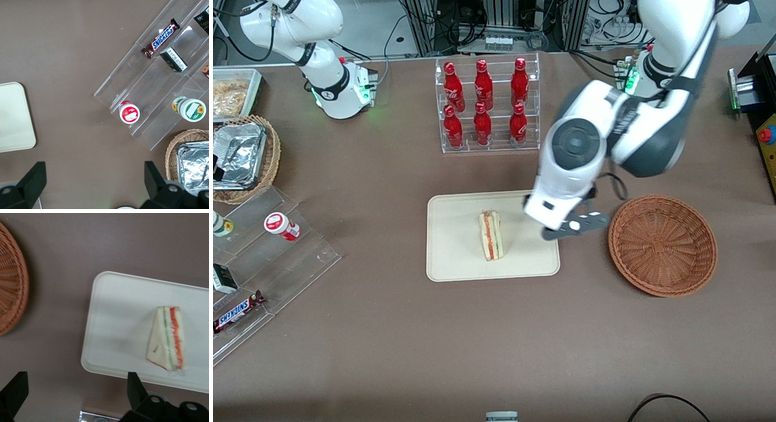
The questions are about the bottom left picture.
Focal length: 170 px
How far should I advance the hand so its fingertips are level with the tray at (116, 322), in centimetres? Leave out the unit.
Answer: 25.8
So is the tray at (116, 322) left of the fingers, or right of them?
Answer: right
